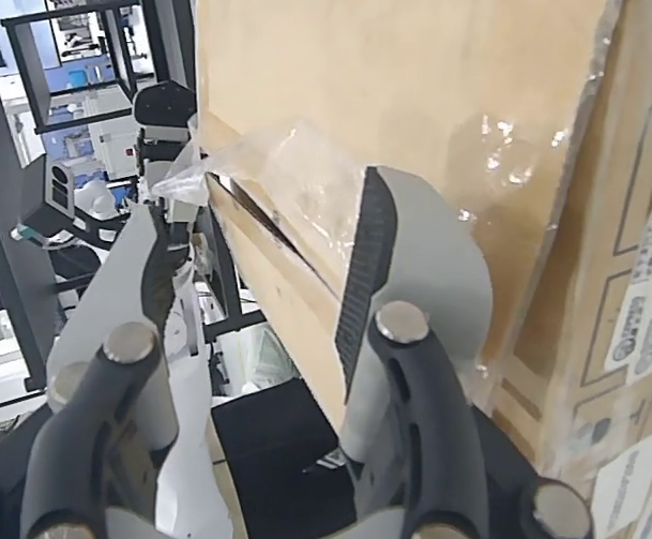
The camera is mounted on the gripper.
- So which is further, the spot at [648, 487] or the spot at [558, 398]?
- the spot at [648, 487]
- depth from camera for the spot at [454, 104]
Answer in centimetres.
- 12.7 centimeters
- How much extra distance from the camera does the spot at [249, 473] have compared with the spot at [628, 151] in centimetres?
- 71.2 centimeters
